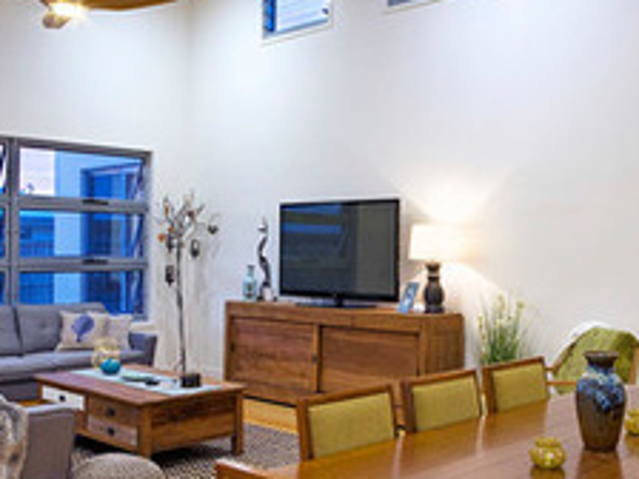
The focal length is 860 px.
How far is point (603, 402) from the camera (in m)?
2.447
